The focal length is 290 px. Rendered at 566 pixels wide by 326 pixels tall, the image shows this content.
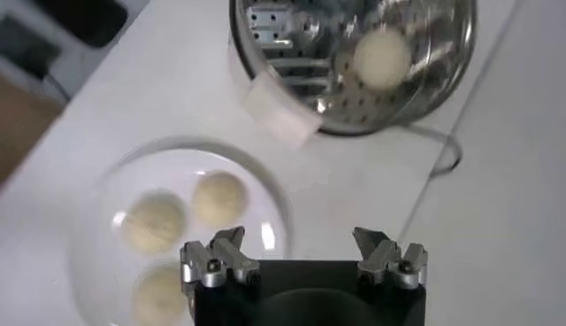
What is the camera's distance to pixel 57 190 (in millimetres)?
408

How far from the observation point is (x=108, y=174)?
0.42 m

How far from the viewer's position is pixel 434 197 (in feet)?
1.77

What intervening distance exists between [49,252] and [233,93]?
0.35 metres

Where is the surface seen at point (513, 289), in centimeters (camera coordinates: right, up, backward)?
(42.3, -23.2, -53.5)

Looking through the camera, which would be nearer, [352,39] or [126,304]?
[352,39]

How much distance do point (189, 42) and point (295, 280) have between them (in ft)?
1.45

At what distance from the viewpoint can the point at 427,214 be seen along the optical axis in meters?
0.54

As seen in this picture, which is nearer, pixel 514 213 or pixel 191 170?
pixel 191 170

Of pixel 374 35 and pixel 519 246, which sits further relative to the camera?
pixel 519 246

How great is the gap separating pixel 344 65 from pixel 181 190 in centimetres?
29.5

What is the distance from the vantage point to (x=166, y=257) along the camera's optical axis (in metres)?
0.43

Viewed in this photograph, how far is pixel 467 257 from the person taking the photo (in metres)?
0.53

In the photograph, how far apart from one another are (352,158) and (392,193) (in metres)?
0.10

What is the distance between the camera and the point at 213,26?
18.92 inches

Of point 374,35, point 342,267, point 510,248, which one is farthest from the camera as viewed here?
point 510,248

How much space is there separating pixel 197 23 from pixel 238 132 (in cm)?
19.3

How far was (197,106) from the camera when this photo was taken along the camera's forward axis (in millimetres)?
462

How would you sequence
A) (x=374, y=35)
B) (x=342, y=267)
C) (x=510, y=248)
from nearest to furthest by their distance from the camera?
(x=342, y=267) < (x=374, y=35) < (x=510, y=248)

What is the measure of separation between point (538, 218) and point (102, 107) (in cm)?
79.2

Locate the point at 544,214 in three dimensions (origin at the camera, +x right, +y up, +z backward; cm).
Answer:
(49.7, -9.7, -55.3)

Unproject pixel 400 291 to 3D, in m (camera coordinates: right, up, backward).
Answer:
(0.057, -0.064, -0.145)

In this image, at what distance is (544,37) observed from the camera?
1.699 feet
